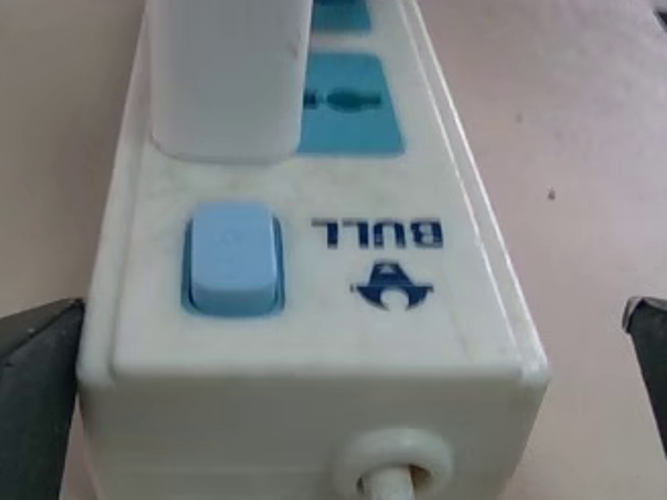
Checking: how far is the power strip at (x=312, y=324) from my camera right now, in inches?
The depth is 3.8 inches.

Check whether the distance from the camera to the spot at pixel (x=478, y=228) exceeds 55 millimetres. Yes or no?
Yes

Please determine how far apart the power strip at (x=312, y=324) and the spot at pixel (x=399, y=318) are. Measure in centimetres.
Close to 1.1 centimetres.

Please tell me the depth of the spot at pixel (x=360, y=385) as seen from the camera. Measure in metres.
It's 0.092 metres away.

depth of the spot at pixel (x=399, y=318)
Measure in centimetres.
Maybe 9.8 centimetres.

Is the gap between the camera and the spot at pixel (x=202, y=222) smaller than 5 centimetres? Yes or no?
No

